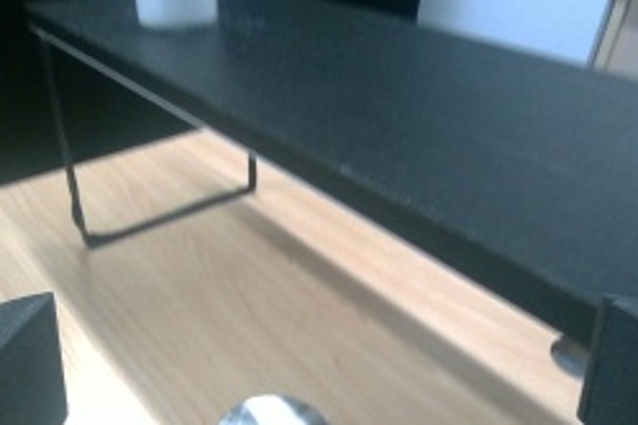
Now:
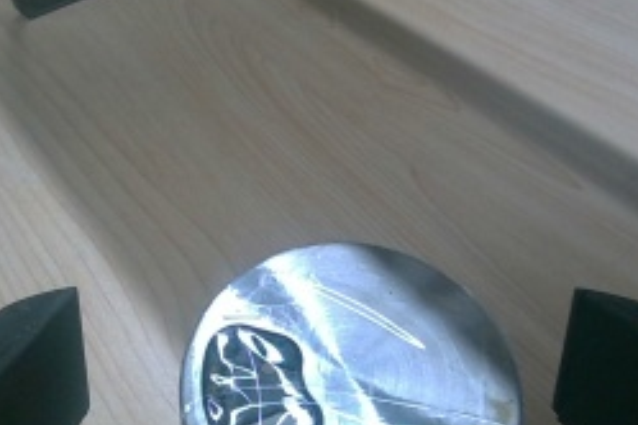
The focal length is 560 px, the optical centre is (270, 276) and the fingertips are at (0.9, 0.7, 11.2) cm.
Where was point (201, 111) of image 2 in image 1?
[205, 313]
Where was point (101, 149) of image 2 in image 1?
[141, 337]
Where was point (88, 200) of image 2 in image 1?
[133, 368]
